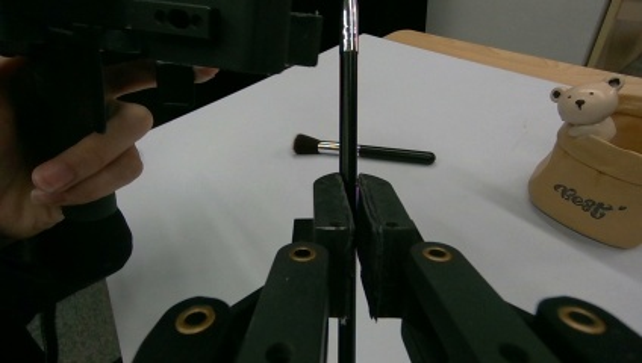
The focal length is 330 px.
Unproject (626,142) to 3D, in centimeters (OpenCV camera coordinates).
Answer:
(21.7, -2.7, 23.2)

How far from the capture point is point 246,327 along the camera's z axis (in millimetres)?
62

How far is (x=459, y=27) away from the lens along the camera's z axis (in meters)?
1.485

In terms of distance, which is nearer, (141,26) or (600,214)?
(141,26)

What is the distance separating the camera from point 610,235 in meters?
0.213

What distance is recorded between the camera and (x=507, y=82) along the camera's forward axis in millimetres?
398

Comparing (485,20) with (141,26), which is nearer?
(141,26)

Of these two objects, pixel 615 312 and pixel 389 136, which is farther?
pixel 389 136

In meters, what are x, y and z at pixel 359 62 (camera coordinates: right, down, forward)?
(0.062, -0.186, 0.516)

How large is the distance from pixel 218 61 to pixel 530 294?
0.227 m

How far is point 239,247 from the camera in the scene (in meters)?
0.279

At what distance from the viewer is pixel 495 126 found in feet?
1.119

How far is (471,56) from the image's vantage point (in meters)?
0.502

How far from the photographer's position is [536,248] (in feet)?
0.758

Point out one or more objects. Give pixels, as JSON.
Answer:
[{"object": "thin black brush", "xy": [345, 114]}]

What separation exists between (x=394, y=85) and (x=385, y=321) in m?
0.323

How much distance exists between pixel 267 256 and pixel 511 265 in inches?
7.06

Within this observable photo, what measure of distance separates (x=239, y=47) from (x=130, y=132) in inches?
3.97
